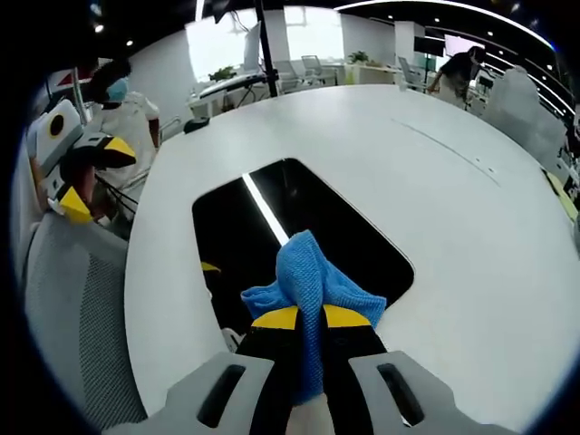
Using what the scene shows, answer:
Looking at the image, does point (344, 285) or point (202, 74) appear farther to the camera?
point (202, 74)

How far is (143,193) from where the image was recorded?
296mm

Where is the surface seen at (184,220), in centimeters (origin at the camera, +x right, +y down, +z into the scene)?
(-15.4, -0.2, 22.0)

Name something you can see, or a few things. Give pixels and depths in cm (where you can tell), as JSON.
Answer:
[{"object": "mirror", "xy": [299, 227]}, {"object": "cloth", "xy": [308, 281], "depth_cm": 11.7}]

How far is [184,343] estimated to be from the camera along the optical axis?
0.119 metres

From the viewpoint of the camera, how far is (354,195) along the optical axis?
21.3 cm

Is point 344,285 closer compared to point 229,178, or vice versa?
point 344,285

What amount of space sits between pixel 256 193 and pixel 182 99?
11.770ft

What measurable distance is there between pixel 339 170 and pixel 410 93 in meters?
0.809

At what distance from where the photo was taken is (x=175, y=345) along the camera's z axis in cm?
11.7

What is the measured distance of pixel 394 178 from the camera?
22.7cm

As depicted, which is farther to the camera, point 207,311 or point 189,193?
point 189,193

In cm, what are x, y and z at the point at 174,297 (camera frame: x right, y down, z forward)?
(-12.6, 7.6, 15.0)

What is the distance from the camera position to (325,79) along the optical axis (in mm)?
3093

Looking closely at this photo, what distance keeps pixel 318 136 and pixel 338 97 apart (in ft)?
1.178

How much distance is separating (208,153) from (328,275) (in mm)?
352

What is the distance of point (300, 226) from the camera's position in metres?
0.188

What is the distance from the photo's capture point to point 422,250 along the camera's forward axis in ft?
0.507
